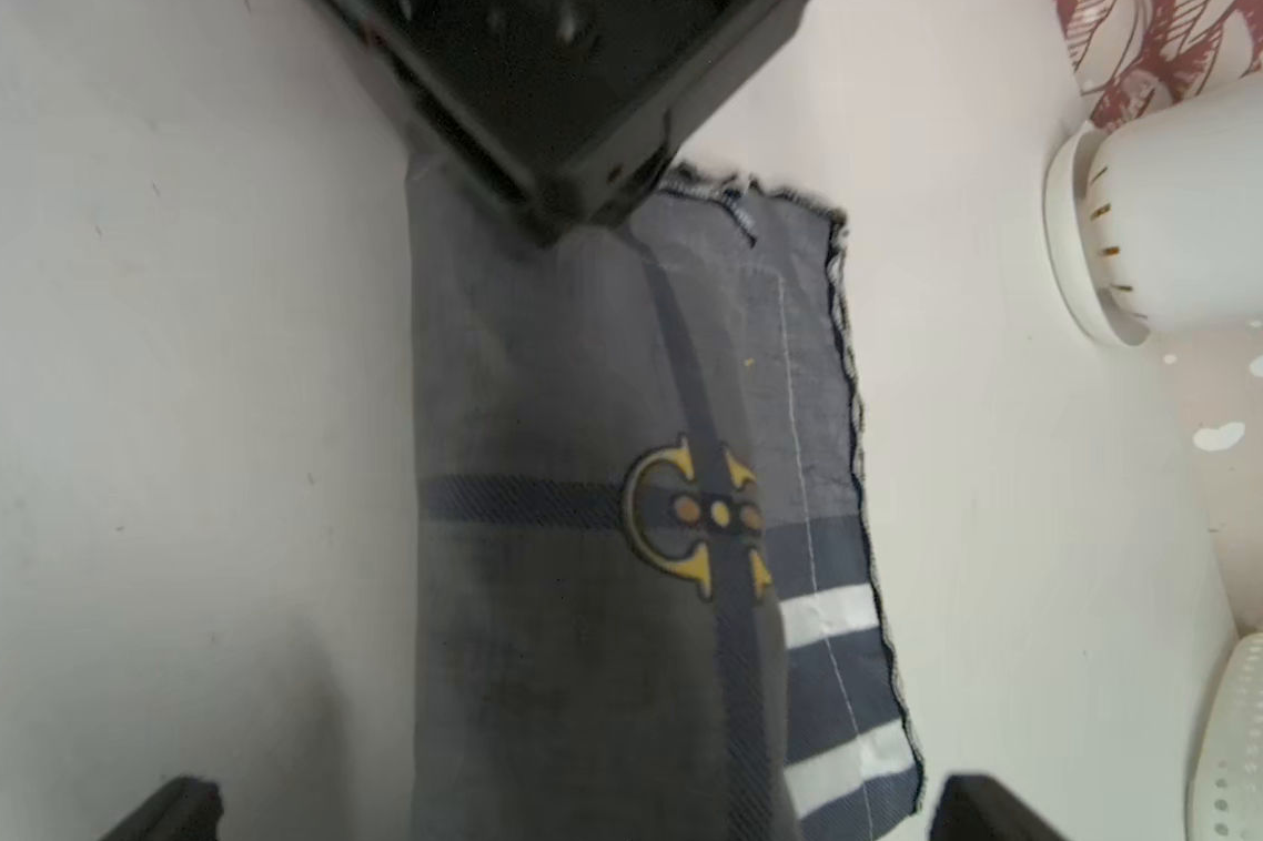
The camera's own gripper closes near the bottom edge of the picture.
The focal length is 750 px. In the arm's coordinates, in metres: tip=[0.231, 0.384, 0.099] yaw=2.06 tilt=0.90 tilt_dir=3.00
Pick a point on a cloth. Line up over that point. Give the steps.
Cloth: pixel (566, 769)
Where the gripper would land: (344, 714)
Offset right in the picture ≈ 0.014 m
Offset up in the picture ≈ -0.001 m
Picture right, in the arm's axes = (cos(yaw), sin(yaw)) = (cos(2.06), sin(2.06)) = (-0.470, 0.883)
Picture up, in the arm's axes = (-sin(yaw), cos(yaw)) = (-0.883, -0.470)
Move = offset right × picture right + offset up × picture up = 0.014 × (-0.470, 0.883) + (-0.001) × (-0.883, -0.470) = (-0.006, 0.013) m
New position = tip + move = (0.231, 0.384) + (-0.006, 0.013) = (0.225, 0.397) m
Distance to move = √((-0.006)² + 0.013²) = 0.014 m
Lined up already (within 0.02 m)? 0.014 < 0.02, so yes
